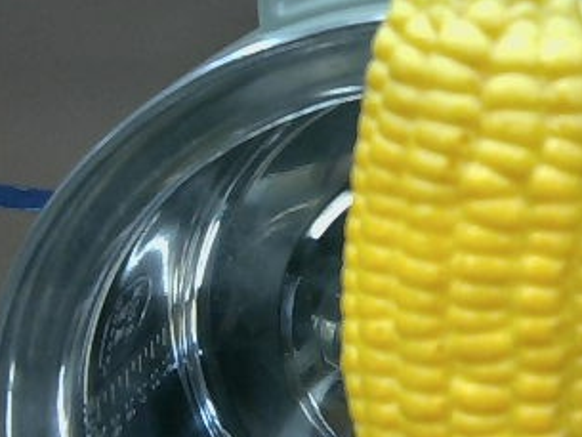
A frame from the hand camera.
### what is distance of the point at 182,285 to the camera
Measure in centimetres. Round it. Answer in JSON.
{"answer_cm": 30}

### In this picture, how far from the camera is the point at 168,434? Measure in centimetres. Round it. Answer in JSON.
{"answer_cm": 30}

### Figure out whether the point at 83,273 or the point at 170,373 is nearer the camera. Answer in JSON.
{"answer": "point at 83,273"}

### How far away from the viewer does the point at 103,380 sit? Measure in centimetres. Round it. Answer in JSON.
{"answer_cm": 26}

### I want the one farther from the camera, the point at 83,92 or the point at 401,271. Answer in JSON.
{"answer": "point at 83,92"}

